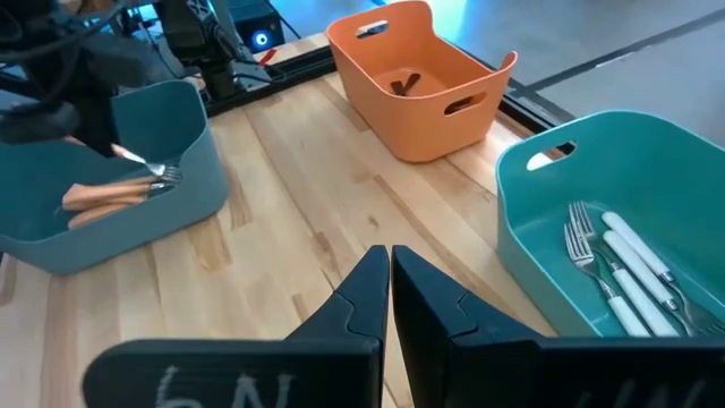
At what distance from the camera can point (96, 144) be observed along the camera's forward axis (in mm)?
412

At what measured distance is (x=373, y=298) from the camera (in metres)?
0.072

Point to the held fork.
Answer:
[144, 164]

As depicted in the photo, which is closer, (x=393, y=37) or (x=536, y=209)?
(x=536, y=209)

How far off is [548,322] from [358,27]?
515 mm

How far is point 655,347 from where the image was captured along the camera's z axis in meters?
0.035

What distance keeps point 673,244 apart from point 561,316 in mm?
165

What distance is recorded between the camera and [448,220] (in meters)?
0.445

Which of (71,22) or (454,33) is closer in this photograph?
(71,22)

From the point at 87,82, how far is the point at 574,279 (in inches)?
20.78

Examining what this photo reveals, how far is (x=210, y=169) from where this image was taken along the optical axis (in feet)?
1.478

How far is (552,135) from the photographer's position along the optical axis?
1.167 ft

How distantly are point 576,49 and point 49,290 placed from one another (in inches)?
108.52

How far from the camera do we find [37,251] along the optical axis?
0.398 meters

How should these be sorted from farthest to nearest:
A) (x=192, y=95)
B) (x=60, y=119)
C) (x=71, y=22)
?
(x=192, y=95) > (x=71, y=22) > (x=60, y=119)

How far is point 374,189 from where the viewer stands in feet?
1.620

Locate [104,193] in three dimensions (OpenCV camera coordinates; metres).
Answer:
(-0.350, -0.010, 0.502)

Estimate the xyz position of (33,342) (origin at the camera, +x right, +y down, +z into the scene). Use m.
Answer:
(-0.352, 0.153, 0.395)
